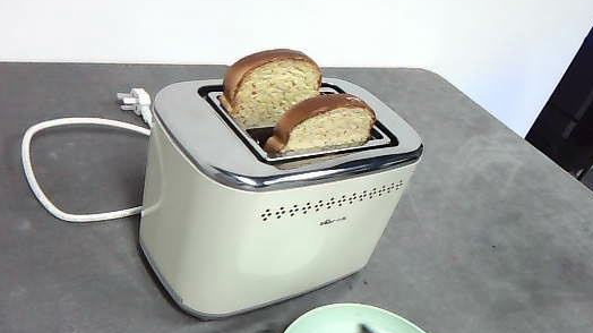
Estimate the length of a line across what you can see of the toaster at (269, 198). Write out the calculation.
Actual span: about 24.6 cm
Endpoints: (144, 198), (398, 198)
Apparent span = 398 - 144 = 254 px
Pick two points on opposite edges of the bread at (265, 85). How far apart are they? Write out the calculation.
Actual span: about 8.8 cm
Endpoints: (230, 111), (308, 56)
Apparent span = sqrt((308 - 230)^2 + (111 - 56)^2) = 95 px
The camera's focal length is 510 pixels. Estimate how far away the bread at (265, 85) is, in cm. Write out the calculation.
Depth = focal length * actual span / apparent span = 510 * 8.8 / 95 = 47.2 cm
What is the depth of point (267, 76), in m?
0.45
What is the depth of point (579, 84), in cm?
255.4
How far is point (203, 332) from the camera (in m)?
0.49
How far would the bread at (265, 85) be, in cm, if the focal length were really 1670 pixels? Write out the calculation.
Depth = focal length * actual span / apparent span = 1670 * 8.8 / 95 = 154.7 cm
